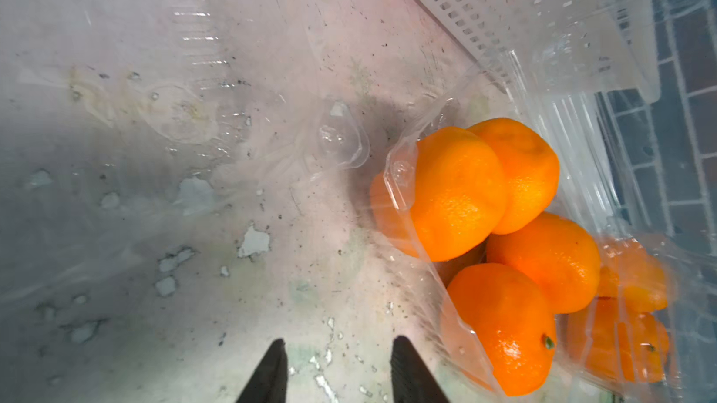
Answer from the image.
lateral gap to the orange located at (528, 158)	115 millimeters right.
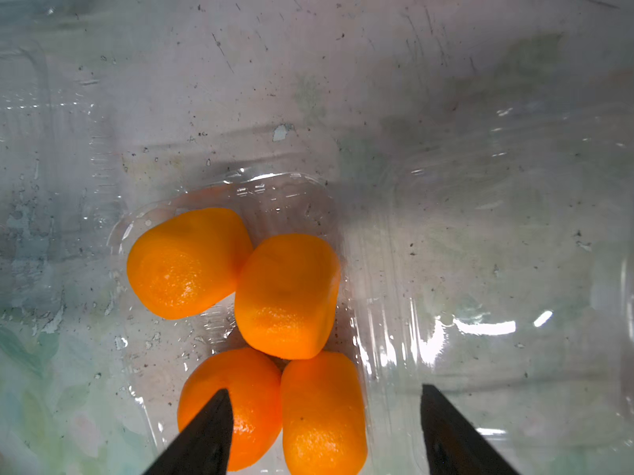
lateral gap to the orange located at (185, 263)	75 millimeters left.
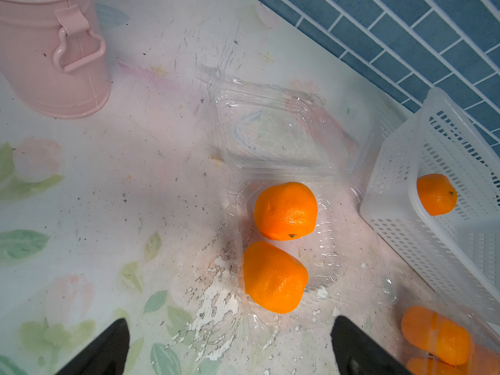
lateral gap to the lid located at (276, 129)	74 millimeters right.
